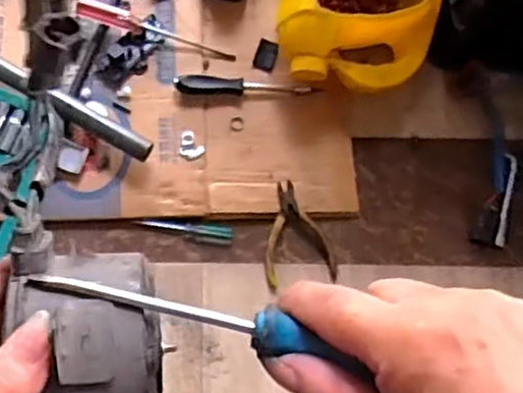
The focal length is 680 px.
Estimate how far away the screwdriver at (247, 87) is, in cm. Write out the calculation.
Opposite edges: (173, 85), (315, 88)
Real size across the view ≈ 16.6 cm
Size in pixels = √((315 - 173)² + (88 - 85)²) = 142 px
Depth = focal length · real size / size in pixels = 680 · 16.6 / 142 = 79.5 cm
